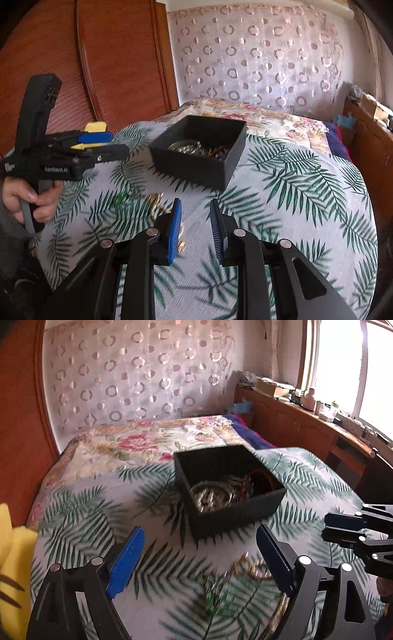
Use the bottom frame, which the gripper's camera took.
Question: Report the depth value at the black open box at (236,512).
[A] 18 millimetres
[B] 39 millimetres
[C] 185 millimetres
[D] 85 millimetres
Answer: [C] 185 millimetres

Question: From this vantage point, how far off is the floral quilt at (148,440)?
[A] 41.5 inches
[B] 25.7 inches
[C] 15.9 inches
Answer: [A] 41.5 inches

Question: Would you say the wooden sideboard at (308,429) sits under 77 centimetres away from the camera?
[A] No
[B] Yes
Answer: [A] No

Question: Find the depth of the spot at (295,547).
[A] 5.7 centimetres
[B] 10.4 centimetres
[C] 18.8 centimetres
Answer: [C] 18.8 centimetres

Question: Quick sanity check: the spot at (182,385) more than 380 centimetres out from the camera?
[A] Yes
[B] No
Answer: [B] No

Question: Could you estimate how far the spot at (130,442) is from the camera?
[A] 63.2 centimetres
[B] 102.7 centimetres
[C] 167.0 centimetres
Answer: [B] 102.7 centimetres

